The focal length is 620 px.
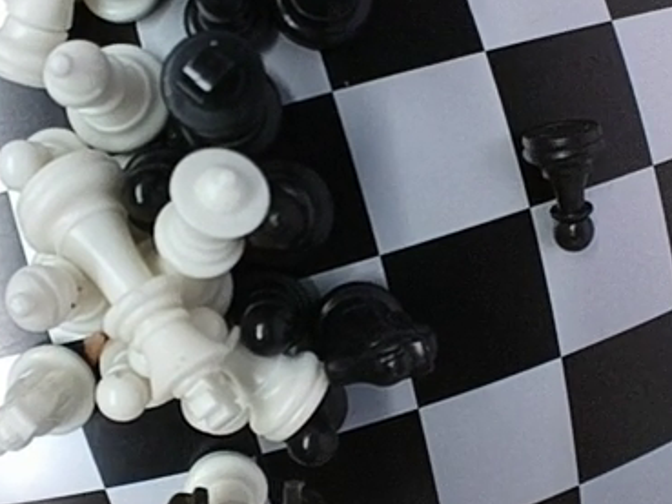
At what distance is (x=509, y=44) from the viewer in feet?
0.379

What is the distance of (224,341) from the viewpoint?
9.1 cm

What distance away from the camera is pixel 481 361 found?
0.396 ft

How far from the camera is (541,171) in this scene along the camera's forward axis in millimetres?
118

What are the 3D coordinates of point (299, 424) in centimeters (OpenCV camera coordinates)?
(-0.5, 2.6, 9.2)

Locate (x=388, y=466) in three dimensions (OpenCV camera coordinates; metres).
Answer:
(0.011, 0.043, 0.121)

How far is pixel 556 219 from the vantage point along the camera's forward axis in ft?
0.375

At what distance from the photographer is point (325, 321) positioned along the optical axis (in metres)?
0.106

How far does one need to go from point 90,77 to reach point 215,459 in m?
0.074

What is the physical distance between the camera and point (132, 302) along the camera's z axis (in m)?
0.083

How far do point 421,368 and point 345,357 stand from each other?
0.012m

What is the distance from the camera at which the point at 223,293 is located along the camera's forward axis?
10.2cm

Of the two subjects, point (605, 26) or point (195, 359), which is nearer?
point (195, 359)

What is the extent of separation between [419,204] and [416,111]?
0.057 feet

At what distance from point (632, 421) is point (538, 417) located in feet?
0.082

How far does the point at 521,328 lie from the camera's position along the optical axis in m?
0.121

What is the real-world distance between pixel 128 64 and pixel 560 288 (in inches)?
3.61

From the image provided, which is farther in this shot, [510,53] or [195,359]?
[510,53]

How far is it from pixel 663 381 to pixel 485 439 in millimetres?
44

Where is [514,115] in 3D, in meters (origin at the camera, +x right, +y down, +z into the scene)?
(0.035, -0.026, 0.117)

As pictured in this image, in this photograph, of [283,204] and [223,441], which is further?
[223,441]
